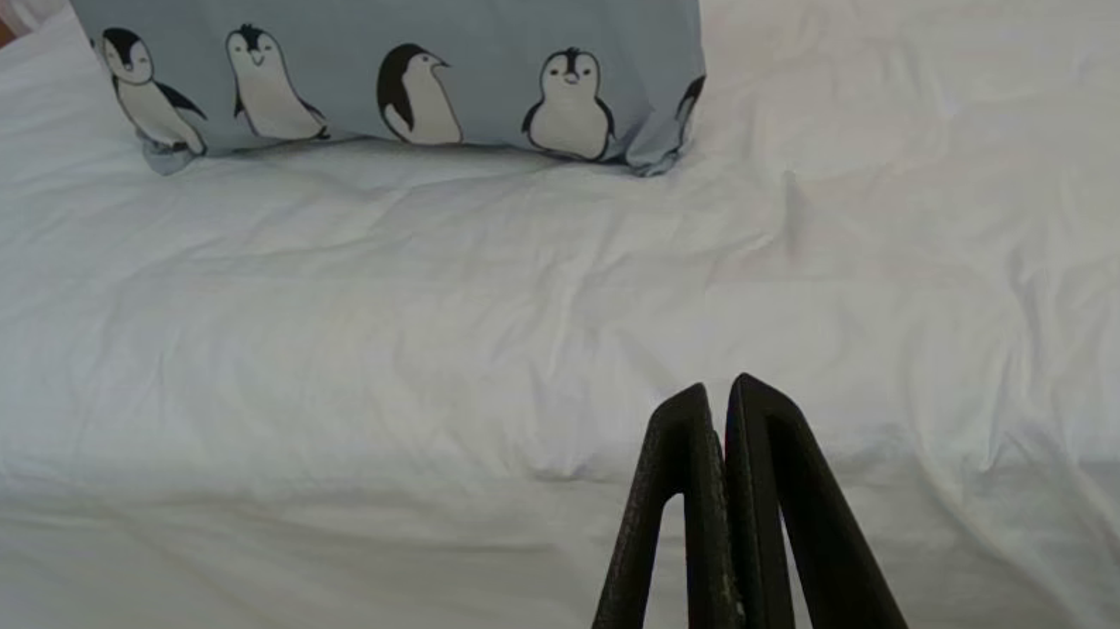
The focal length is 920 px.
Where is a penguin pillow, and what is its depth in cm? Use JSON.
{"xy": [277, 37], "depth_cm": 66.0}
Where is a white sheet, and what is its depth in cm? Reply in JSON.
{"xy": [189, 429], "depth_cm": 55.2}
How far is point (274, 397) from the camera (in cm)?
55.7
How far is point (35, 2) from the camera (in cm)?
119.9
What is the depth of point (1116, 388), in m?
0.544
